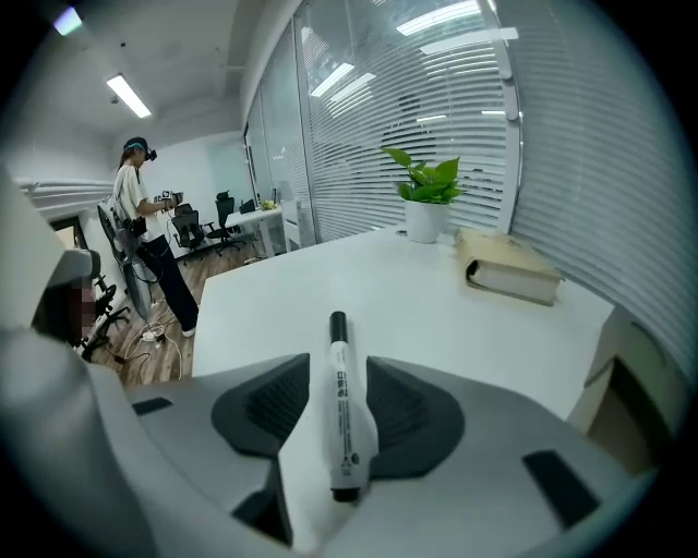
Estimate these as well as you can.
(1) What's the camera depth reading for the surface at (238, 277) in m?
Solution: About 0.28 m.
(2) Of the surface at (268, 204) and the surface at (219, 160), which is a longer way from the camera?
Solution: The surface at (219, 160).
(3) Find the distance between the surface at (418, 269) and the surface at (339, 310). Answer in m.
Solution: About 0.16 m.
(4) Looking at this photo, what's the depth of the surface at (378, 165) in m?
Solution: About 0.55 m.
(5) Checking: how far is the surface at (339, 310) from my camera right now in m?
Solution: About 0.19 m.
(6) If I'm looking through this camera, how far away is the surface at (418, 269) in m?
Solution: About 0.26 m.
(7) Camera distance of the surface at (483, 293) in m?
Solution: About 0.19 m.
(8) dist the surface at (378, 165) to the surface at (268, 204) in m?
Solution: About 1.20 m.
